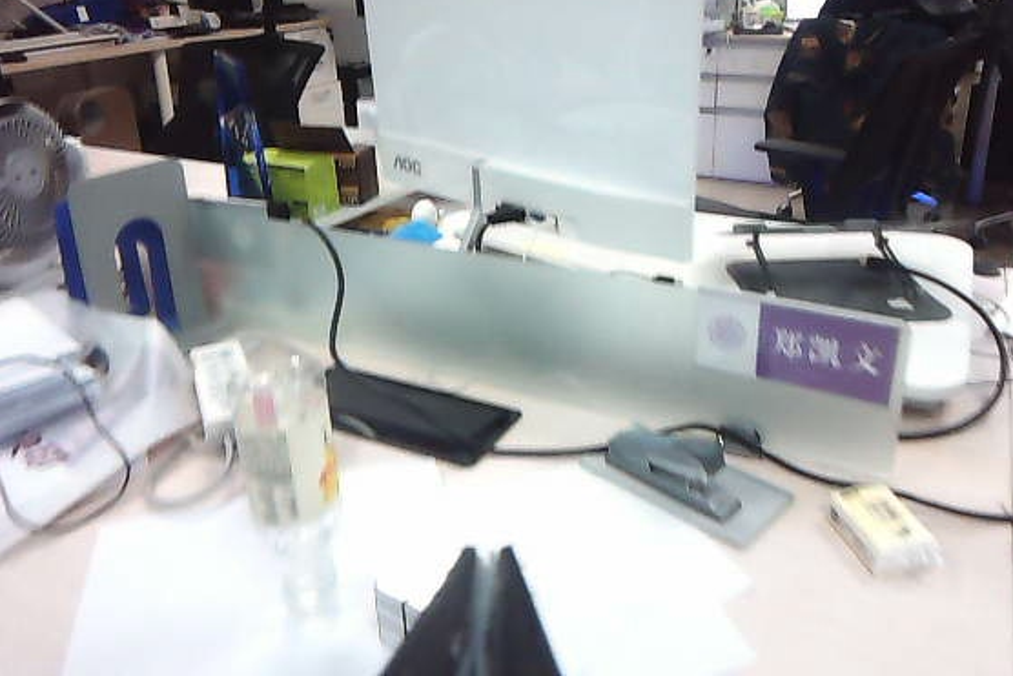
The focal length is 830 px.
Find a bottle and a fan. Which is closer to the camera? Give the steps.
Bottle: pixel (283, 429), depth ~ 56.7 cm
Fan: pixel (24, 164), depth ~ 108.4 cm
Compare the depths: 56.7 < 108.4
Closer to the camera: bottle
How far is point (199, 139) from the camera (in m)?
2.53
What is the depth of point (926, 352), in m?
0.89
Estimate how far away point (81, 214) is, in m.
0.94
